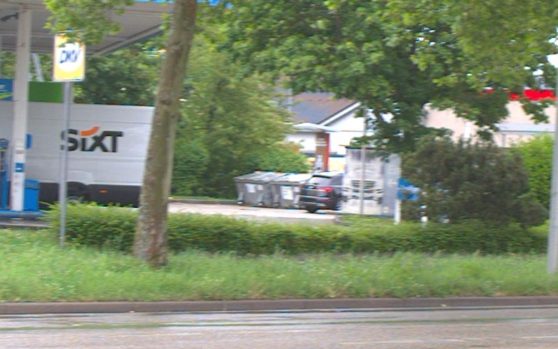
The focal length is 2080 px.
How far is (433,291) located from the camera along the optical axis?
1185 inches

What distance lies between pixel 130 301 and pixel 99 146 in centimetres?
2033

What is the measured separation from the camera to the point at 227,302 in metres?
27.2

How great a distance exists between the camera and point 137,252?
2871 centimetres

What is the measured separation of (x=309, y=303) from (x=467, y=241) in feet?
39.6

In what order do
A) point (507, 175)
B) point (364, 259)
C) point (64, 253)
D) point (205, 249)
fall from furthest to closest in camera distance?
point (507, 175)
point (364, 259)
point (205, 249)
point (64, 253)

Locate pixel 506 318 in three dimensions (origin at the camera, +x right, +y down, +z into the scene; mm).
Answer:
(2883, 1819, 26537)

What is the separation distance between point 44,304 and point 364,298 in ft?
18.2

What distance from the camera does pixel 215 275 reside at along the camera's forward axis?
91.0 feet

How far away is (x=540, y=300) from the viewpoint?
31393 mm

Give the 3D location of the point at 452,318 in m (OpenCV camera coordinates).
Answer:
(2.16, 1.78, 26.10)

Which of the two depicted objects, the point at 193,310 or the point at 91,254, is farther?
the point at 91,254

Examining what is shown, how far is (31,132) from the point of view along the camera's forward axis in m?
45.7

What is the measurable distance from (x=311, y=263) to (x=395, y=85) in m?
26.1

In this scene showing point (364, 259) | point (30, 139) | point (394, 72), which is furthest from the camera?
point (394, 72)

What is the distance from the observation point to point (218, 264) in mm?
28318

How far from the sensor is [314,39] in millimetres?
55707

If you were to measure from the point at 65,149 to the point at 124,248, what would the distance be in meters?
16.3

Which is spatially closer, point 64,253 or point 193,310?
point 193,310

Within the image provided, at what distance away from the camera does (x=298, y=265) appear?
30069 millimetres

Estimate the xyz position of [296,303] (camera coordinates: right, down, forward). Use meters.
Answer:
(0.23, 1.72, 27.90)

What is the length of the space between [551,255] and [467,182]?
444 cm
